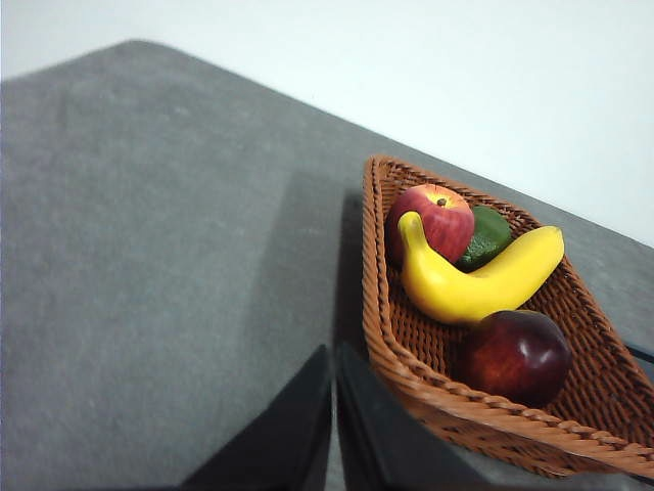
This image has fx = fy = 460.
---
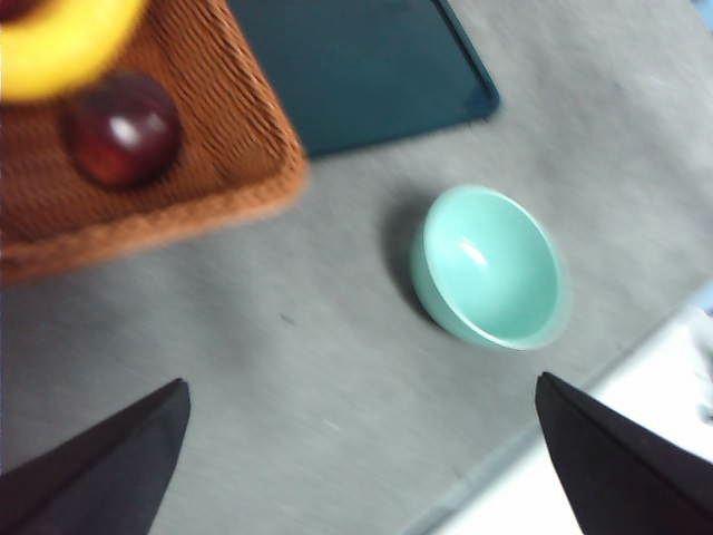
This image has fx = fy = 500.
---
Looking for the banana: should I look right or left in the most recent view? left
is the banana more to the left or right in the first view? right
